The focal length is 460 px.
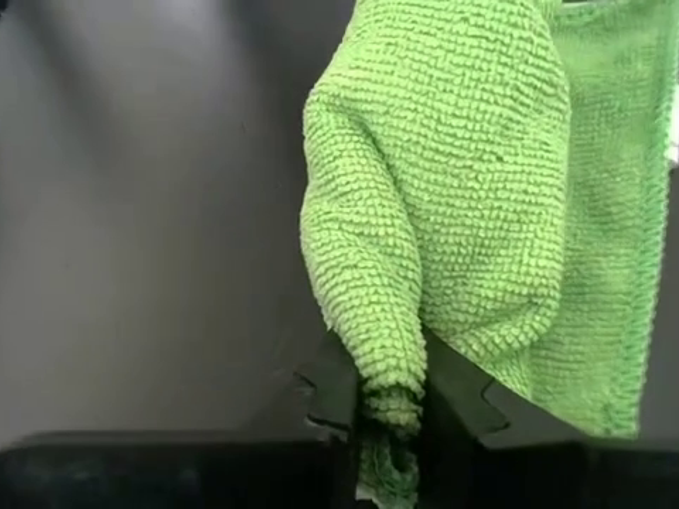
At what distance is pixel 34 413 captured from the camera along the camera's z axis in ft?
0.451

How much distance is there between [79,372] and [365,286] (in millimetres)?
103

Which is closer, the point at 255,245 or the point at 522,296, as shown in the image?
the point at 522,296

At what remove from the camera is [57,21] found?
0.235m

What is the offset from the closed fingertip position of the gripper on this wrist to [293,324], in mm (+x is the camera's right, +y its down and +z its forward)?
(-23, 0, 18)

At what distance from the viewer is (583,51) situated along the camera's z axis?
0.452 ft

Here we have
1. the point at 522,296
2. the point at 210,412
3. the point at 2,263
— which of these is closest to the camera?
the point at 522,296

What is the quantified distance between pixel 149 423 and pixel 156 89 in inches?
5.24

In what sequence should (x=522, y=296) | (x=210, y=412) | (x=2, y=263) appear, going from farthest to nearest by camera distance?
(x=2, y=263) > (x=210, y=412) > (x=522, y=296)

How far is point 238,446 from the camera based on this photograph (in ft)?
0.114

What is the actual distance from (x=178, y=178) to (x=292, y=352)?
8.0cm

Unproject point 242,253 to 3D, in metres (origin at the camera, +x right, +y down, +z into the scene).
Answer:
(-0.030, 0.000, 0.142)

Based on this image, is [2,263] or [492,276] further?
[2,263]

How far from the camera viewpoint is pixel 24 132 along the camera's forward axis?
20.2 cm

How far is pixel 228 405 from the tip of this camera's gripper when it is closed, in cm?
4.7

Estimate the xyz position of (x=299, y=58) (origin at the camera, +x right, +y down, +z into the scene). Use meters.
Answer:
(-0.015, -0.074, 0.174)

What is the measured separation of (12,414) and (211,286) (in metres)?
0.074

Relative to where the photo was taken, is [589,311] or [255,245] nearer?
[589,311]

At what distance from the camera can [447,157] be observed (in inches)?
3.96

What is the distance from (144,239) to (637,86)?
0.158m

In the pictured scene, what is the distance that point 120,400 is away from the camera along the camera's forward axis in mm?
131

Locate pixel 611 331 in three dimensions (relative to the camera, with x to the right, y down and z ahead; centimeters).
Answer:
(6.4, 1.8, 10.8)

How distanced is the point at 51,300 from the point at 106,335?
3.0 centimetres

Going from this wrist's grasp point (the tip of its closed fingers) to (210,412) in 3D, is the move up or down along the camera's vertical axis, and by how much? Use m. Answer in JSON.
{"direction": "down", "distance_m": 0.023}

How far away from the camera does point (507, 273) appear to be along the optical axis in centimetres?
10.0

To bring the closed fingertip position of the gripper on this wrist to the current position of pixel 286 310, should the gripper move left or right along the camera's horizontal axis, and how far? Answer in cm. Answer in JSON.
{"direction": "left", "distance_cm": 2.5}

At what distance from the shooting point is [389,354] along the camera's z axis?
3.15 inches
